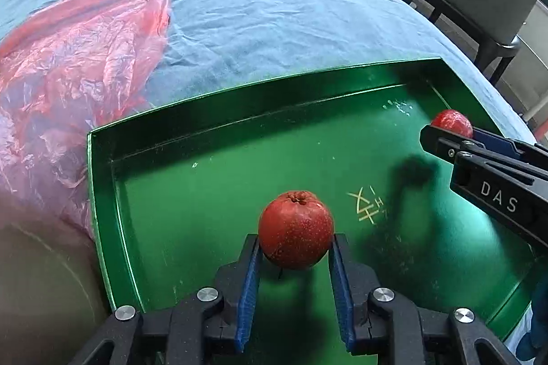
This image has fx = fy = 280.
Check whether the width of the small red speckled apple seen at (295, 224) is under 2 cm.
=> no
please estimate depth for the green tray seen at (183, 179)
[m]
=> approximately 0.159 m
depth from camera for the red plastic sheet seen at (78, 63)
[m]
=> approximately 0.162 m
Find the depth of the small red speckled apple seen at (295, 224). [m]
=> approximately 0.101 m
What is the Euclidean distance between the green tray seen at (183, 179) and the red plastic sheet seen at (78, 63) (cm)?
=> approximately 14.3 cm
